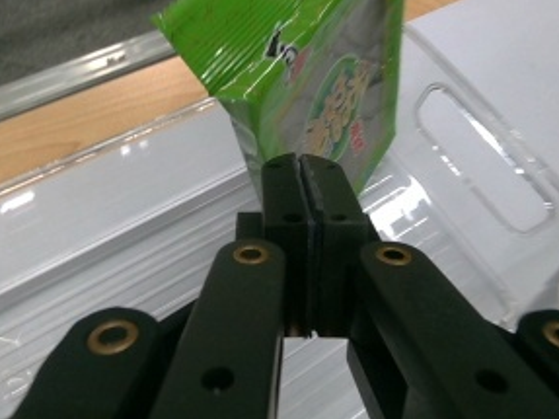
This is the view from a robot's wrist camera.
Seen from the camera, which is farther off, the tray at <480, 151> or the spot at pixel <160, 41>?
It would be the spot at pixel <160, 41>.
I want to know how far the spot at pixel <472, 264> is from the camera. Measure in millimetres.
Approximately 246 millimetres.
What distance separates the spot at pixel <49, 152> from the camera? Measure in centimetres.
It's about 26.7 centimetres away.
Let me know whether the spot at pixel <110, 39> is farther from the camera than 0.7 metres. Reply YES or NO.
YES.
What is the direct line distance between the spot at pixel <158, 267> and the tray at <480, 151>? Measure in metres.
The distance is about 0.216 metres.
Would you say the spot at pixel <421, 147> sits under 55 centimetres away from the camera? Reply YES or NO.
YES.
